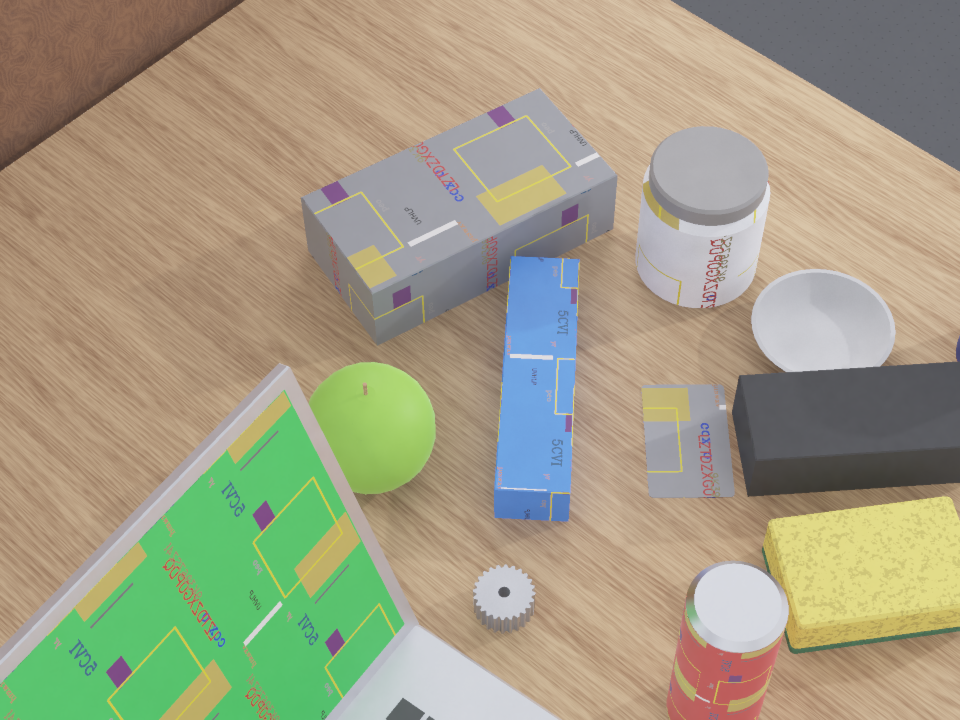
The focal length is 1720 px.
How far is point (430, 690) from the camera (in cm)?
99.0
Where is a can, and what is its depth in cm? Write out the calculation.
Position in the image: (727, 643)
Opposite edges: (679, 635), (777, 653)
Apparent size = √((777 - 679)² + (653 - 635)²) = 100 px
Actual size ≈ 5.1 cm
Depth = focal length · actual size / apparent size = 1720 · 5.1 / 100 = 87.7 cm
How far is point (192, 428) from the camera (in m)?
1.111
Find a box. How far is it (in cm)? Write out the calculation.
Position in the image: (537, 390)
Opposite edges: (501, 386), (573, 390)
Apparent size = √((573 - 501)² + (390 - 386)²) = 72 px
Actual size ≈ 4.5 cm
Depth = focal length · actual size / apparent size = 1720 · 4.5 / 72 = 107.5 cm
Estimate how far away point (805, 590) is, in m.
0.999
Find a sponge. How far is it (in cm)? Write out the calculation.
Position in the image: (867, 573)
Opposite edges: (857, 508), (875, 642)
Apparent size = √((875 - 857)² + (642 - 508)²) = 135 px
Actual size ≈ 8.0 cm
Depth = focal length · actual size / apparent size = 1720 · 8.0 / 135 = 101.9 cm
